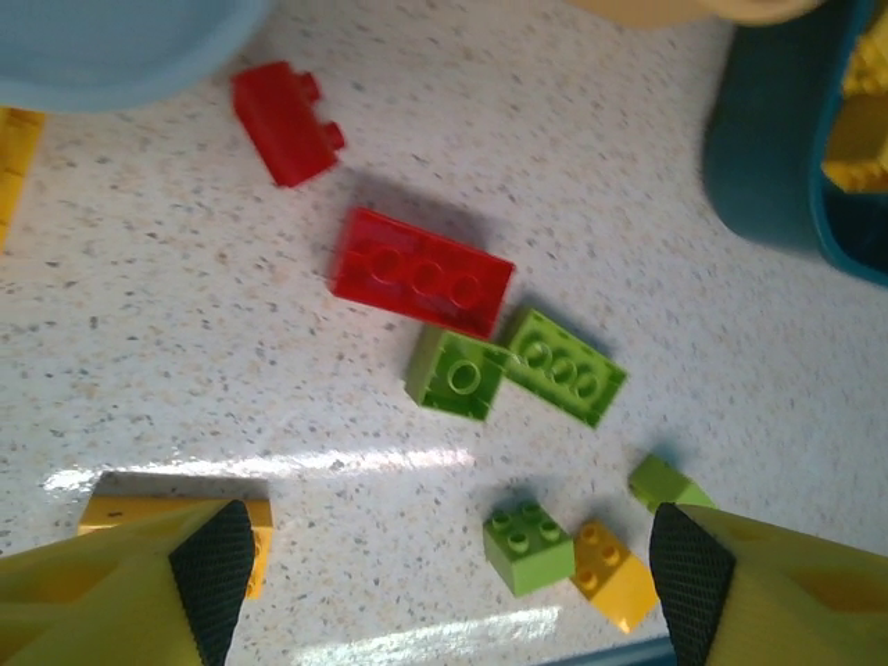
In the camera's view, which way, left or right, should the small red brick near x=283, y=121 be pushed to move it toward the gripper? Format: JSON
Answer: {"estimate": "right"}
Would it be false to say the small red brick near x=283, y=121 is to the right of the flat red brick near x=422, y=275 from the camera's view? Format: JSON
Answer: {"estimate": "yes"}
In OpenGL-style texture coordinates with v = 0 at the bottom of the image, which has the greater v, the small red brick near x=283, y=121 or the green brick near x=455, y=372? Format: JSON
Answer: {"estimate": "the small red brick"}
